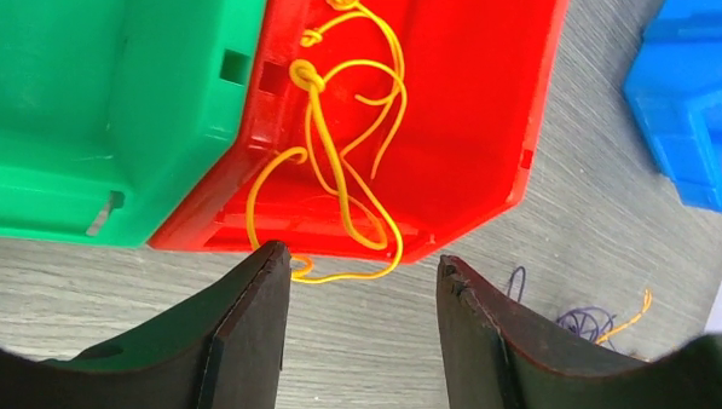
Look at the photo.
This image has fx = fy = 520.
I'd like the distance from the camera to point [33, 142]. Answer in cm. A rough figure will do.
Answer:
15 centimetres.
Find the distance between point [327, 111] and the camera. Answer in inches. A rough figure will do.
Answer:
9 inches.
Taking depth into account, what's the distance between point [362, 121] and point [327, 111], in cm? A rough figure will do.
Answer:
2 centimetres.
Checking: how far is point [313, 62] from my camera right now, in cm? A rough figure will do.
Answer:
22 centimetres.
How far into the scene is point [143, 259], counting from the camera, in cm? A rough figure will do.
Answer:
19 centimetres.
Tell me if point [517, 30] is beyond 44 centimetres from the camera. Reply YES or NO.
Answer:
NO.
